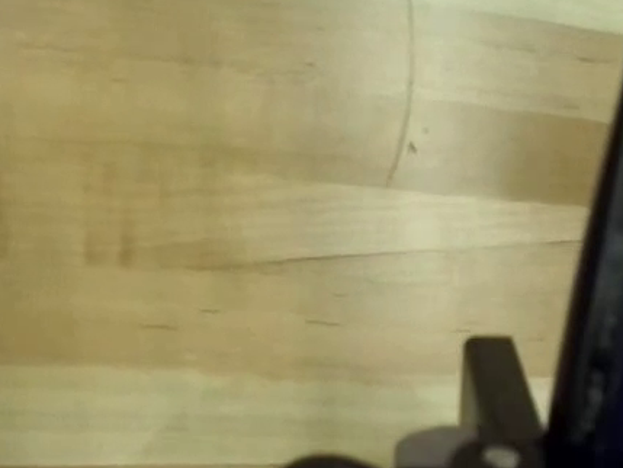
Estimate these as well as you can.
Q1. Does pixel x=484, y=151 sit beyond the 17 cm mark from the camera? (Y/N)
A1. Y

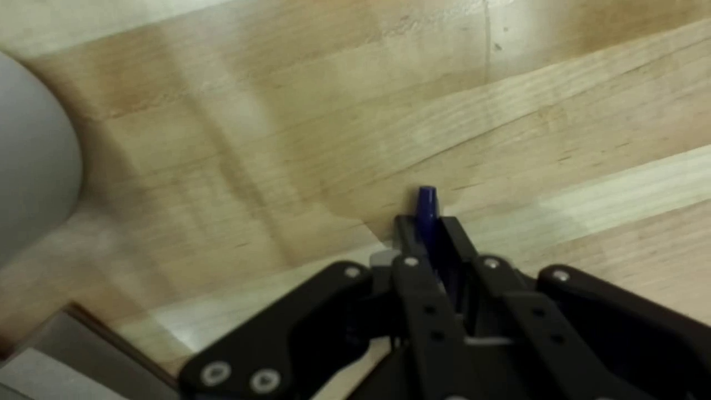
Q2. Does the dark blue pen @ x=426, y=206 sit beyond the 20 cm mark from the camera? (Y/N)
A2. N

